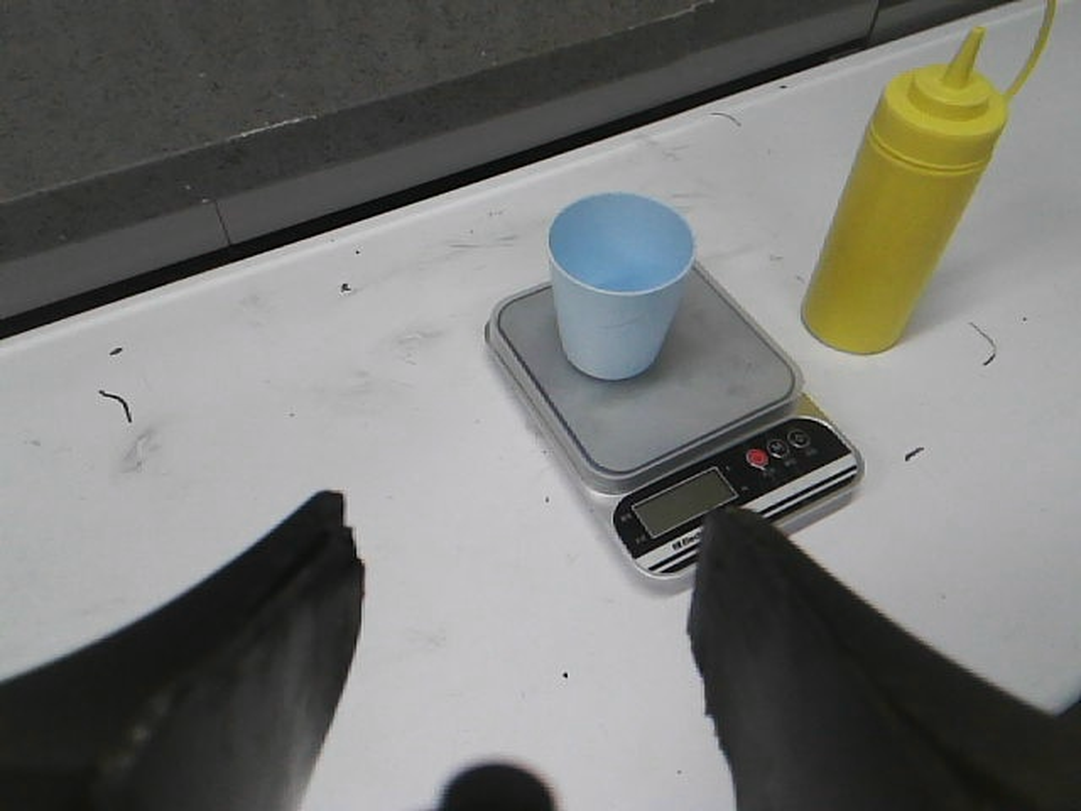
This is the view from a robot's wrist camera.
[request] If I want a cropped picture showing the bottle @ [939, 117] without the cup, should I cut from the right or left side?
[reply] left
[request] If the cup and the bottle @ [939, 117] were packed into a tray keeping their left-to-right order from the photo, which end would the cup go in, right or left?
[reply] left
